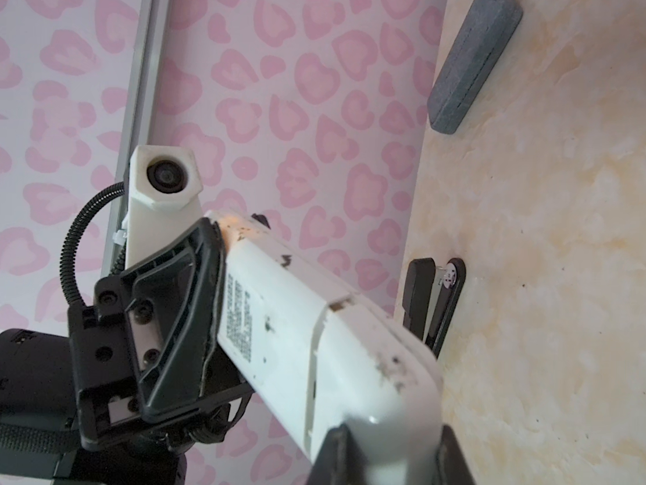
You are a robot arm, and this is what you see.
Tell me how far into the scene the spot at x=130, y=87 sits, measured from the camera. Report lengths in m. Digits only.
0.538
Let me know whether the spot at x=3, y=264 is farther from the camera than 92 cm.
no
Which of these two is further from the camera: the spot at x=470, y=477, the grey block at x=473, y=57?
grey block at x=473, y=57
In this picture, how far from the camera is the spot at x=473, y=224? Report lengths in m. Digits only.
0.430
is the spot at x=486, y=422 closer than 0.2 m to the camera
no
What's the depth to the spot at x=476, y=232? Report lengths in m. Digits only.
0.422
